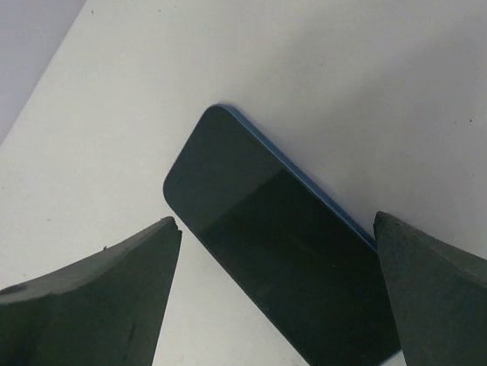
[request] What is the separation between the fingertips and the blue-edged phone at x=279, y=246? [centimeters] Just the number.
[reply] 2.4
